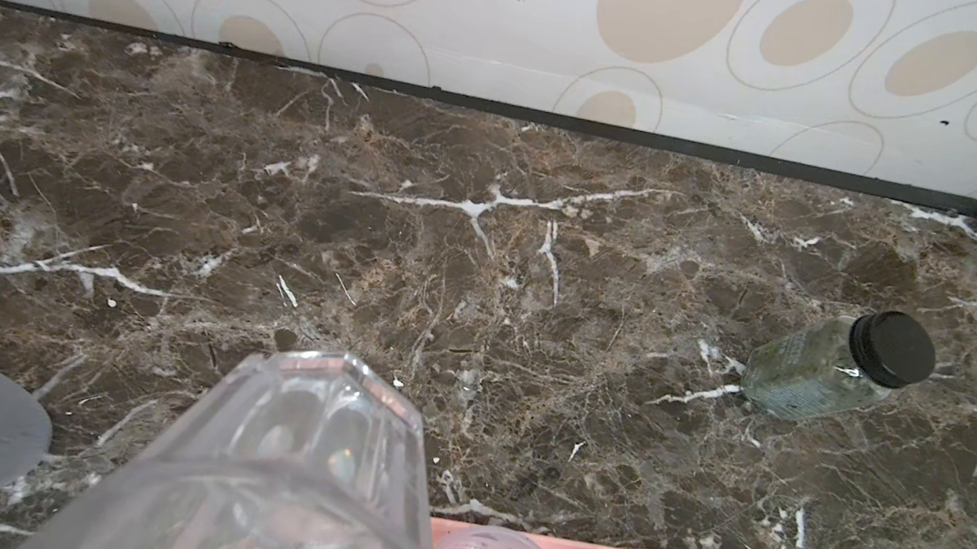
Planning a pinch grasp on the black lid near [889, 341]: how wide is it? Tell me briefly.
Edge to edge, the black lid near [889, 341] spans 4.4 cm.
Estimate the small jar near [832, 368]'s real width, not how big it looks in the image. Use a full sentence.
The true width of the small jar near [832, 368] is 5.6 cm.
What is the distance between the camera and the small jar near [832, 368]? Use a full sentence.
Along the camera's viewing axis, the small jar near [832, 368] is 30.3 cm out.
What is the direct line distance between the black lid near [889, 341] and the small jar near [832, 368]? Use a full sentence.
In the real scene, the black lid near [889, 341] and the small jar near [832, 368] are separated by 3.1 cm, point to point.
